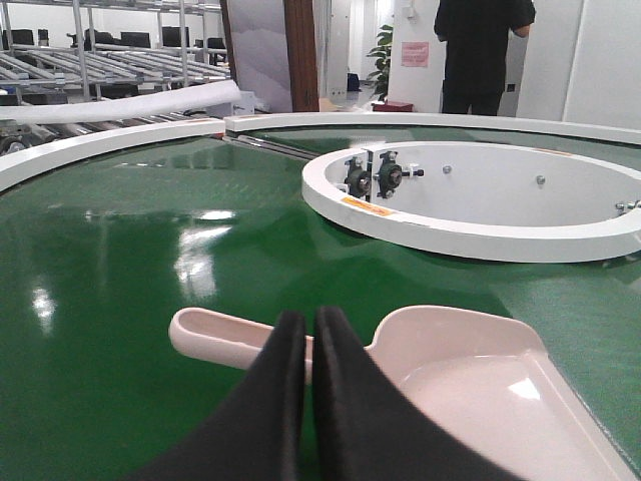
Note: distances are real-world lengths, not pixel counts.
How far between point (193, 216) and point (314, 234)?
0.196 m

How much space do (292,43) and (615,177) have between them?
53.63 inches

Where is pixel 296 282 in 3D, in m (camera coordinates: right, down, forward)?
(-0.007, 0.069, 0.557)

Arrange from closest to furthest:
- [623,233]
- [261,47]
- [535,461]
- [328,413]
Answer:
[328,413] → [535,461] → [623,233] → [261,47]

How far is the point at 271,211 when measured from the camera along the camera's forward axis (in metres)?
0.781

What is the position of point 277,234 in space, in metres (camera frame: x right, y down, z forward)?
(-0.036, 0.020, 0.688)

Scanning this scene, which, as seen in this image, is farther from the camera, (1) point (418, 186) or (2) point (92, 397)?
(1) point (418, 186)

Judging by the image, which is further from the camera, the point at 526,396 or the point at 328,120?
the point at 328,120

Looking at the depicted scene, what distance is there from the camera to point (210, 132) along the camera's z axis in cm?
141.3

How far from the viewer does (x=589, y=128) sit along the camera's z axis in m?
1.492

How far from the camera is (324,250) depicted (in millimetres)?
641

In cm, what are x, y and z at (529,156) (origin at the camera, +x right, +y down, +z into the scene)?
(49.3, -14.0, 107.9)

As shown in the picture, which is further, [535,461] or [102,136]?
[102,136]

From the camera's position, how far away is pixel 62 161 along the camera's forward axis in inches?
40.25

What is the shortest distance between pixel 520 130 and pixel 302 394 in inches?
67.90

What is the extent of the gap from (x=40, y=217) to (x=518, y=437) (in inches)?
26.21

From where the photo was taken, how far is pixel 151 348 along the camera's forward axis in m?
0.432

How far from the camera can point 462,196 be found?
45.24 inches

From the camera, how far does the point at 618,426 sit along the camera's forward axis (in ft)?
1.143

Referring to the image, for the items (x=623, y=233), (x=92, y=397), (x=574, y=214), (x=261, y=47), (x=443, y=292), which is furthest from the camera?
(x=261, y=47)

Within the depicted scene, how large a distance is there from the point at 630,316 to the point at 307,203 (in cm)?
47.4

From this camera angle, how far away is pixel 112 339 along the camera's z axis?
0.442 m

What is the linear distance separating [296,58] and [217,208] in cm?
134.8
